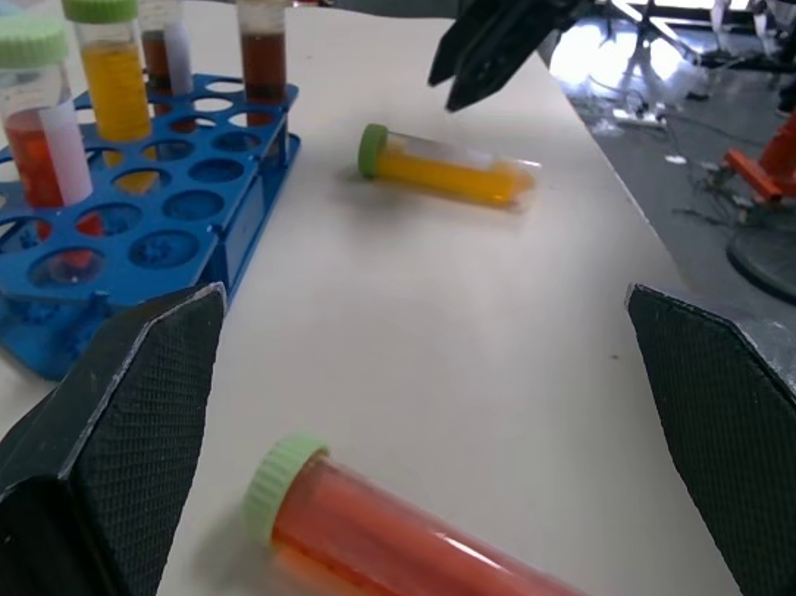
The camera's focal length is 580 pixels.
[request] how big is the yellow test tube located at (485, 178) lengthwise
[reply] 4 inches
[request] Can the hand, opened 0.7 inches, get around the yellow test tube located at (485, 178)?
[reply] nope
